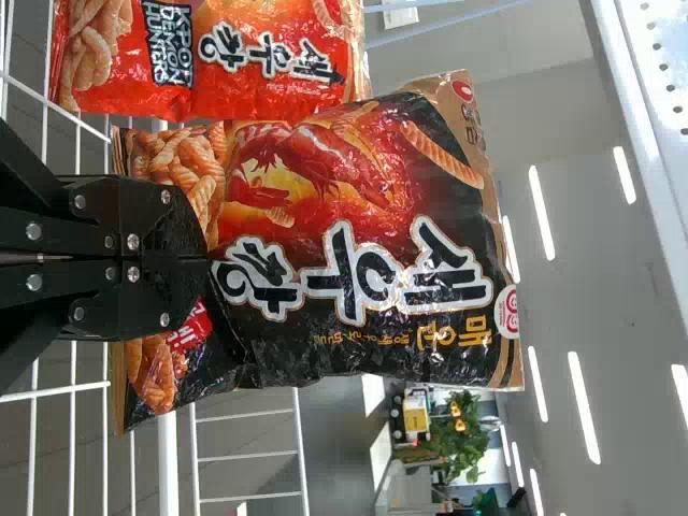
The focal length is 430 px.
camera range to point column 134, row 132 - 237mm.
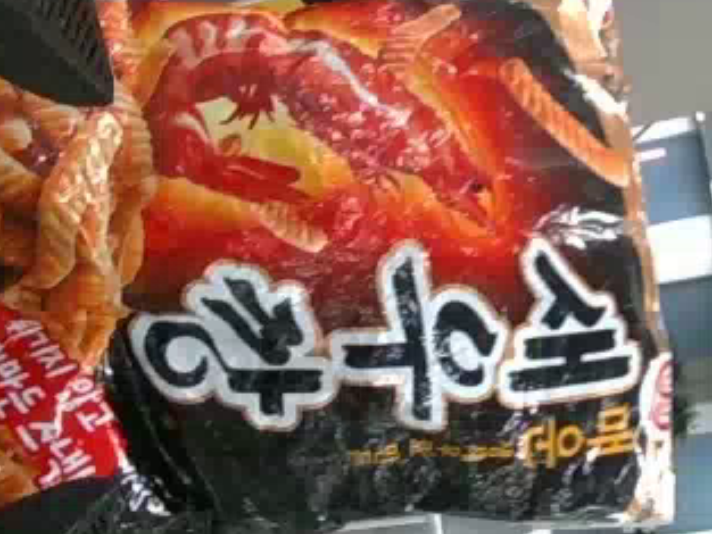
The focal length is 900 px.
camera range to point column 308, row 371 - 225mm.
